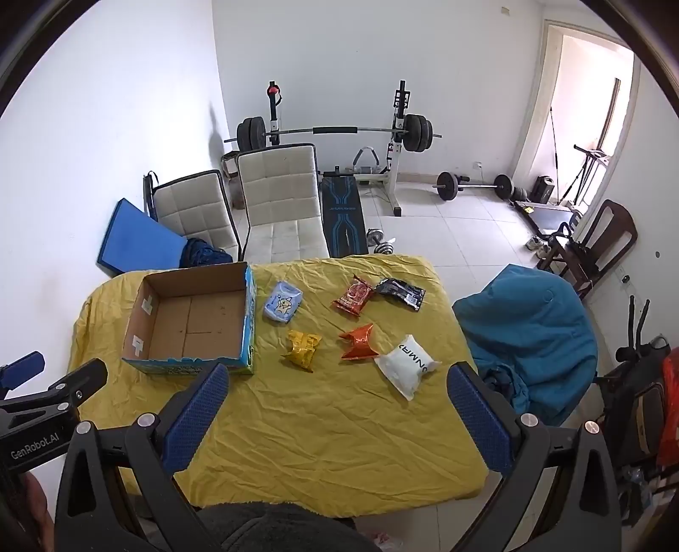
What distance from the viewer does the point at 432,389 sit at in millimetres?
528

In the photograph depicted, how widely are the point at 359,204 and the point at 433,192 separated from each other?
100.0 centimetres

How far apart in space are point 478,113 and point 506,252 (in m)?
1.370

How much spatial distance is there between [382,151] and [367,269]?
1868 mm

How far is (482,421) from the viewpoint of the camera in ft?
0.273

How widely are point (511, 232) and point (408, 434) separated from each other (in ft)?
7.650

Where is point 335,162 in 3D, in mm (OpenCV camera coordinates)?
(-13, -1173, 2219)

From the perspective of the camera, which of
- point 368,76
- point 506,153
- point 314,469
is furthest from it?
point 506,153

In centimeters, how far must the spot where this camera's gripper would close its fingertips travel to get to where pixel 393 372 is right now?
44.7

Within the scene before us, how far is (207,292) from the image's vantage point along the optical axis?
2.240 ft

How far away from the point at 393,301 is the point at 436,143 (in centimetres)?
219.4

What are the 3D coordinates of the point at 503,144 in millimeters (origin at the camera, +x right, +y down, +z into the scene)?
(1781, -1550, 2051)

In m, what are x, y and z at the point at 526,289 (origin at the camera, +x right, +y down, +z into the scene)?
(0.557, -0.001, 0.624)

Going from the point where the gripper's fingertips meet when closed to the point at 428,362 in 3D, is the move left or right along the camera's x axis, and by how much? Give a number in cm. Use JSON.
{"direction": "right", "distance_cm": 19.6}

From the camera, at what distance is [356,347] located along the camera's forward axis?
56.8 cm

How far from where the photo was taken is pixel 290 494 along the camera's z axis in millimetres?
405

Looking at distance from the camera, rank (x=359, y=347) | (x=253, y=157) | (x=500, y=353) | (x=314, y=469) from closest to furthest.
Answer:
(x=314, y=469)
(x=359, y=347)
(x=500, y=353)
(x=253, y=157)

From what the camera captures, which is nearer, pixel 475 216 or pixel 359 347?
pixel 359 347

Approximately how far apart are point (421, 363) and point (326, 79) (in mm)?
2155

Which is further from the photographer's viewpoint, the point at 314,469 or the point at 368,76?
the point at 368,76

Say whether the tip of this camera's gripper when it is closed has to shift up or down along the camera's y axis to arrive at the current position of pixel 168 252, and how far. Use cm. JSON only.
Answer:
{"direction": "up", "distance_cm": 20.7}

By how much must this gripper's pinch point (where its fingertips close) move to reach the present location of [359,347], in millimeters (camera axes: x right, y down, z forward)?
(47, 91, 440)

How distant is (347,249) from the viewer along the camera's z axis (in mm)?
1691

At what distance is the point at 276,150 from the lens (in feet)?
3.638

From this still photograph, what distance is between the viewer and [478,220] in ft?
6.977

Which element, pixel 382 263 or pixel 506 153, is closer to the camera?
pixel 382 263

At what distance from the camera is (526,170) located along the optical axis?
2.197m
